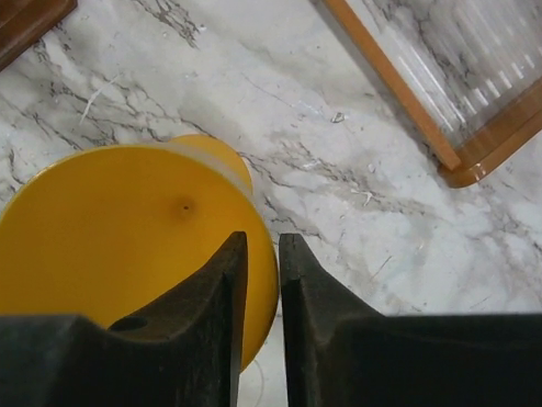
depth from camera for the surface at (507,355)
around 3.3cm
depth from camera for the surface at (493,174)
around 30.1cm
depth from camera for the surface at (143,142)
around 27.9cm
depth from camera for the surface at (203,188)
around 12.7cm
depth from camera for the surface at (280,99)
around 27.9cm
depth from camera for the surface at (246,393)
around 32.3cm
